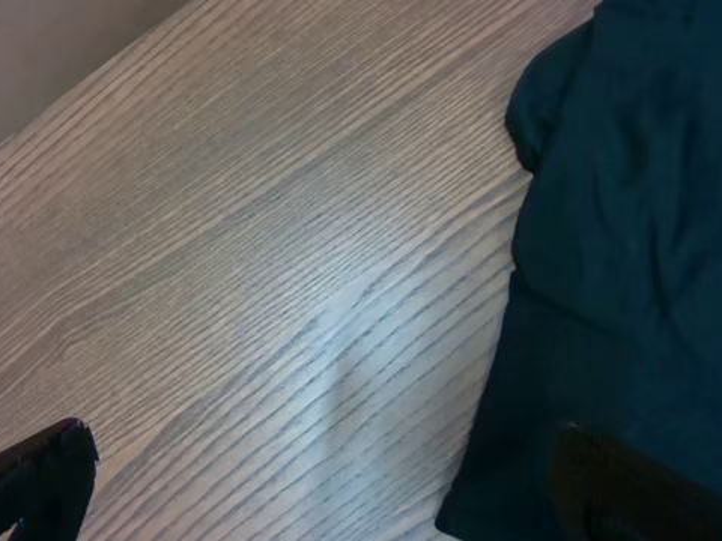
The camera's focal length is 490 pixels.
1. Going 0.29 meters along the direction the fingers point: short of the black T-shirt near 652,352 still? (Y/N)
N
2. Looking at the gripper, is the black T-shirt near 652,352 off to its left or its right?
Right
